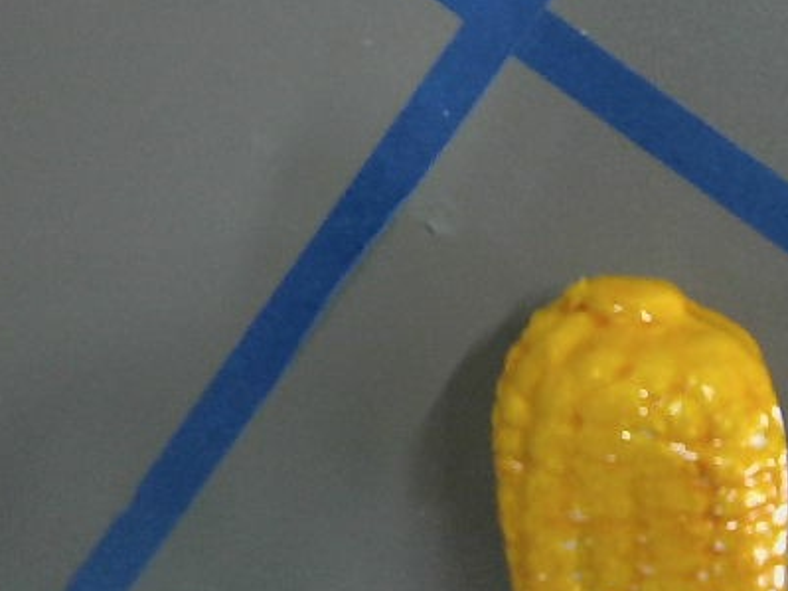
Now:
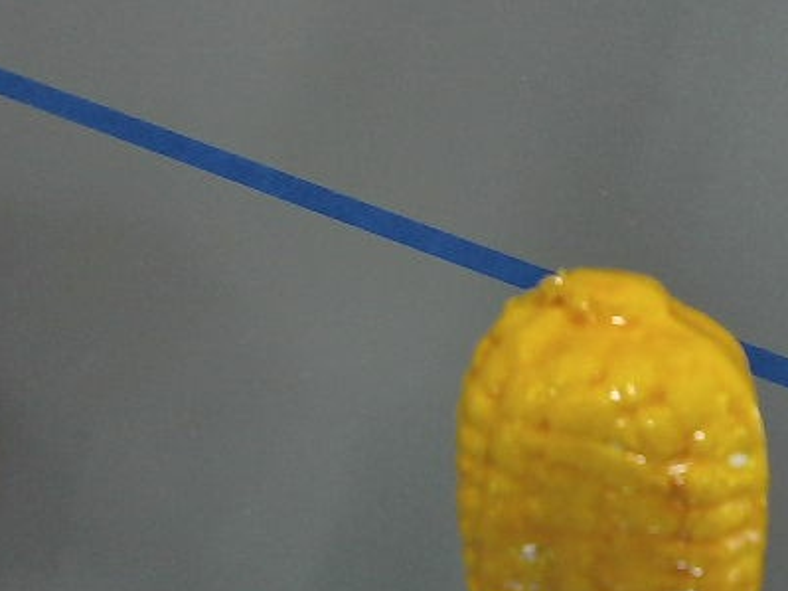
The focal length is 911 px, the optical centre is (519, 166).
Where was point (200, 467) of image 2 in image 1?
out of view
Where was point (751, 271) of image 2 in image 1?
out of view
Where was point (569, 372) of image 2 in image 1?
moved
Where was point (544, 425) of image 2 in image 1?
moved
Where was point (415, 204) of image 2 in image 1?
out of view
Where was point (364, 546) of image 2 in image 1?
out of view
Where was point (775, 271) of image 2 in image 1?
out of view
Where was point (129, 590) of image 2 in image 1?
out of view
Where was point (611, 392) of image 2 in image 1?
moved
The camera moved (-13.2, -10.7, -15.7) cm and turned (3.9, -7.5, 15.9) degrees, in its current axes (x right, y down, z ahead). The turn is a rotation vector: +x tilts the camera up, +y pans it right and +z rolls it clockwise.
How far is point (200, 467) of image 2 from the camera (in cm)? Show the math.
Match in image 1: out of view, so can't triangulate
Depth by eye ≈ 36.0 cm
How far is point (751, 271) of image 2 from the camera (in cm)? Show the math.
Match in image 1: out of view, so can't triangulate
Depth by eye ≈ 32.3 cm
